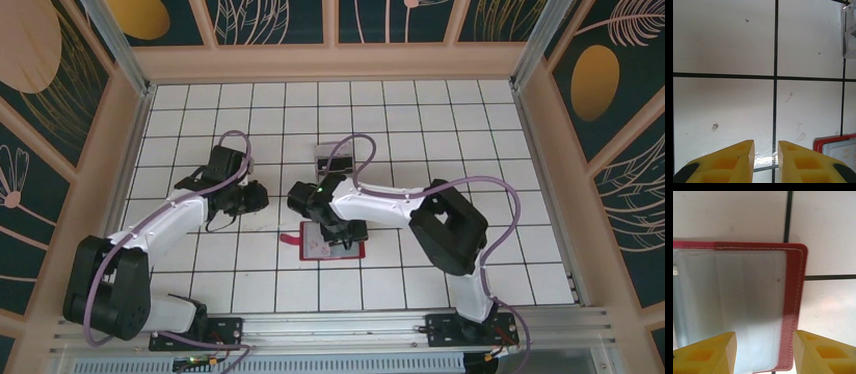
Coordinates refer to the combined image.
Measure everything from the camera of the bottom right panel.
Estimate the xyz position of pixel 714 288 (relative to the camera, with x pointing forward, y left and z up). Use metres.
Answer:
(0.091, 0.030, -0.004)

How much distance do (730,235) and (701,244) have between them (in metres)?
0.018

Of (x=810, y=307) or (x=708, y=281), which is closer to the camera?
(x=708, y=281)

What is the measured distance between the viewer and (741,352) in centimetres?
11.0

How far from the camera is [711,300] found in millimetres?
92

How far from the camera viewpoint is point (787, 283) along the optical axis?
10.2 centimetres

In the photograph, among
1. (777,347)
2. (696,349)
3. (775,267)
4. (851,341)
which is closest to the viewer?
(696,349)

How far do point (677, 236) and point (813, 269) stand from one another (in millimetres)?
92

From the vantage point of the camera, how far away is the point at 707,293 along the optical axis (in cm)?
9.0

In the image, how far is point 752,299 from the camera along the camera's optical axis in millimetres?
99

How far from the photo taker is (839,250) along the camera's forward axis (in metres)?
0.114

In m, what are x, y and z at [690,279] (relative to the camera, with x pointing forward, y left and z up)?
(0.086, 0.043, 0.002)

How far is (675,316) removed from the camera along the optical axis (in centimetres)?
9.0

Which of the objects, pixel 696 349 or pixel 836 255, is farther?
pixel 836 255

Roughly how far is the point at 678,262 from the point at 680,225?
2.1 centimetres

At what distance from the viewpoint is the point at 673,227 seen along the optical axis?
82 millimetres

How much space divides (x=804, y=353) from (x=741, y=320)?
47 mm

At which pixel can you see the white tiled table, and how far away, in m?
[837, 229], 0.108 m
